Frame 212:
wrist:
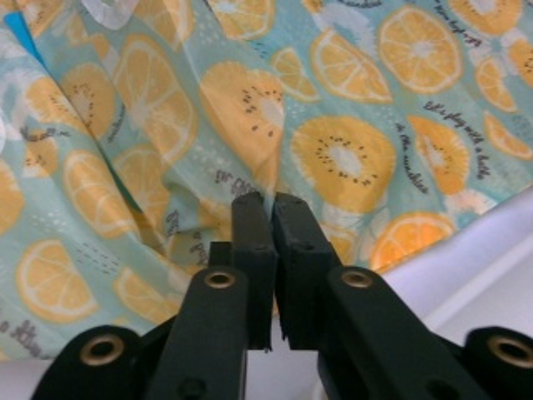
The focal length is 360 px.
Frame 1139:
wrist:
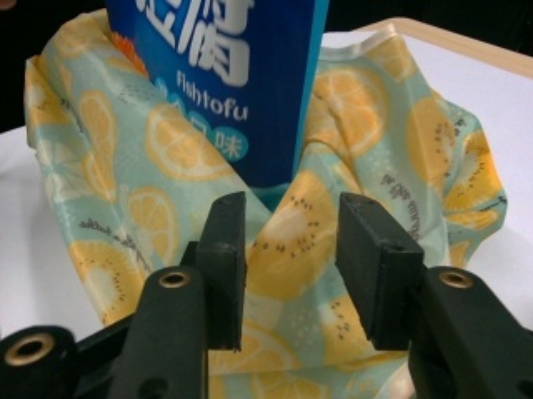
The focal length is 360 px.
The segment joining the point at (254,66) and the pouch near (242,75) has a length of 0.2 inches.
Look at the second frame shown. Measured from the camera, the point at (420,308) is 2.7 inches away.
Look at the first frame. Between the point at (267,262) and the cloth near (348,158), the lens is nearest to the point at (267,262).
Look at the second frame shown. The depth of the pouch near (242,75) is 5.2 inches.
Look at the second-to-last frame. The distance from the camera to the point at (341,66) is 7.1 inches.
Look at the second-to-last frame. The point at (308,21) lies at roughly 7.5 inches from the camera.
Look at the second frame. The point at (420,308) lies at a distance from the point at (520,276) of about 7.4 inches.
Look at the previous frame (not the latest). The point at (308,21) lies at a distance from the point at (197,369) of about 7.3 inches.
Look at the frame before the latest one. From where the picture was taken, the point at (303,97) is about 6.7 inches away.
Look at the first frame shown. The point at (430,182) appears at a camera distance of 6.7 inches.
